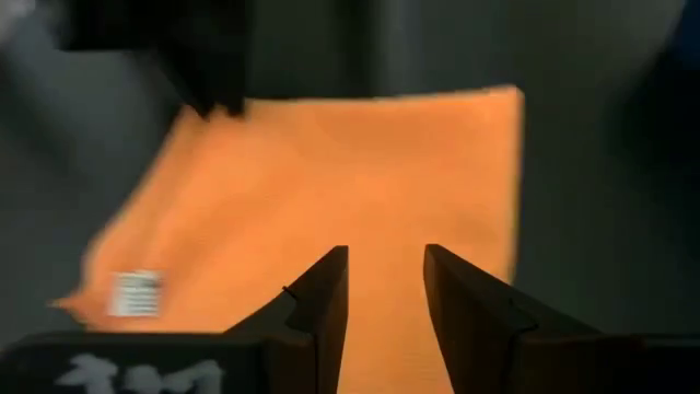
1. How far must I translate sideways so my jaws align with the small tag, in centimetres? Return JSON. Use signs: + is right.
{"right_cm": -12.1}
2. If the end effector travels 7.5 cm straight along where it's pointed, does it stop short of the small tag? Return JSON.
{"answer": false}
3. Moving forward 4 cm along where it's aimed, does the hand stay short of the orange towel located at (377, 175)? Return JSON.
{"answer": true}
